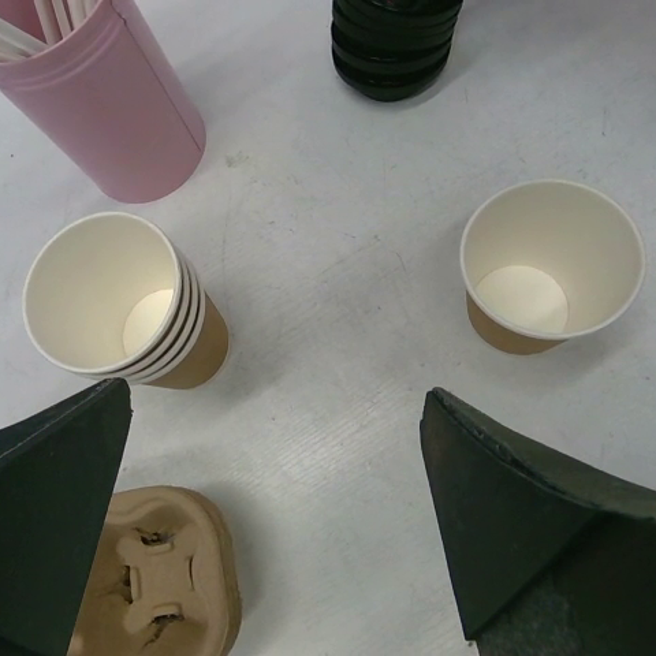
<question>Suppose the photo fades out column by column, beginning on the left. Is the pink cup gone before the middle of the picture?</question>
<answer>yes</answer>
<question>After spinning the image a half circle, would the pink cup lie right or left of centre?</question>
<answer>right</answer>
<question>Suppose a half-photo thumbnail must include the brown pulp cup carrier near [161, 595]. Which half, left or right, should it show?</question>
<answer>left</answer>
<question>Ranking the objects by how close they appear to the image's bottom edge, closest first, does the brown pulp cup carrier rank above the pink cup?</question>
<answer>yes</answer>
